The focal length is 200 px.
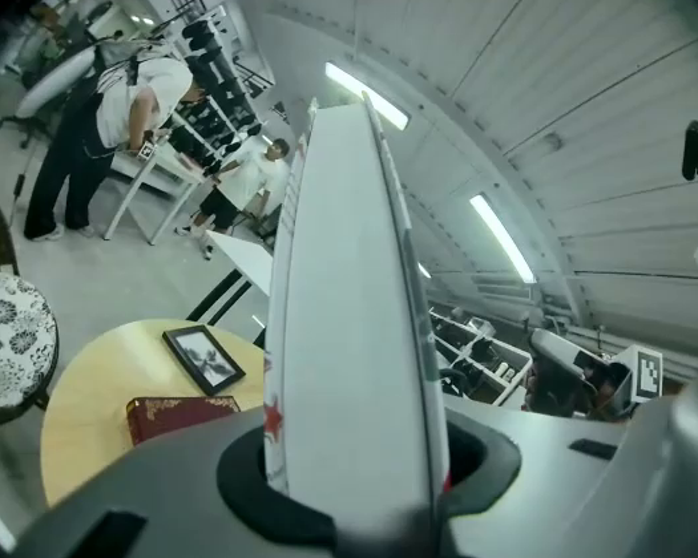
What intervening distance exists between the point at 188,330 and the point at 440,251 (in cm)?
458.8

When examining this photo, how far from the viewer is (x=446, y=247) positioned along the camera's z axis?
3.612m

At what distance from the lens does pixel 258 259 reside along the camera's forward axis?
120.0cm

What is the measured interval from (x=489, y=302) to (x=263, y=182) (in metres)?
4.247

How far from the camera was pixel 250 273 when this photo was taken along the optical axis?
89.1cm

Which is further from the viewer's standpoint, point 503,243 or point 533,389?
point 503,243

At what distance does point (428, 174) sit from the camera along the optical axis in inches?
106.84

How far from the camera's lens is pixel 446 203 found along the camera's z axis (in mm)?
2926

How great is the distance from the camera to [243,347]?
0.498 metres

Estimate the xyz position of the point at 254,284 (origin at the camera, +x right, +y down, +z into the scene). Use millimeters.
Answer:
(-415, 22, 849)

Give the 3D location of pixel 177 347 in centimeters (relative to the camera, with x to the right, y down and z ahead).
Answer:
(-32.5, 12.1, 30.5)

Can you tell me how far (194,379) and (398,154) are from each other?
138.78 inches

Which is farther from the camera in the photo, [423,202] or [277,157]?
[423,202]

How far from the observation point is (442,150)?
84.71 inches

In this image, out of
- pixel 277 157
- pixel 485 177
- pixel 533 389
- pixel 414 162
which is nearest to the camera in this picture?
pixel 533 389

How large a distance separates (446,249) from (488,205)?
1928mm

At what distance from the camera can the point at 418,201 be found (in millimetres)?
3524

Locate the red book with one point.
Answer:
(181, 417)
